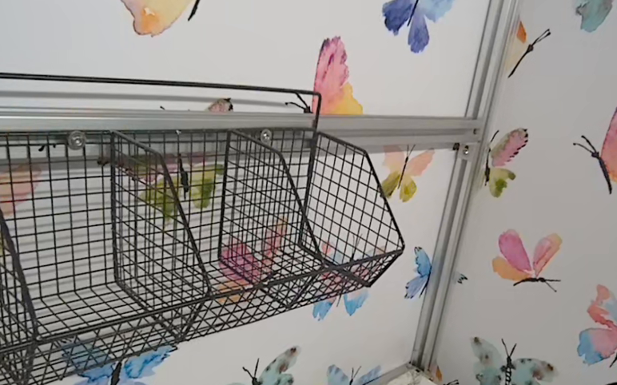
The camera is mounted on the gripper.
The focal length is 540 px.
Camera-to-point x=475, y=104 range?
83cm, roughly.
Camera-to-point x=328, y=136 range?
58cm, roughly.
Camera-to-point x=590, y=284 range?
75cm, roughly.
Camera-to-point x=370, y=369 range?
86cm, roughly.
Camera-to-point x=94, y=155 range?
44cm, roughly.
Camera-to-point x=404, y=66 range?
71cm, roughly.
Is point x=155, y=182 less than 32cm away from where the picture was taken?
no
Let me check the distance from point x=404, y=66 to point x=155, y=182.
The distance is about 37cm.
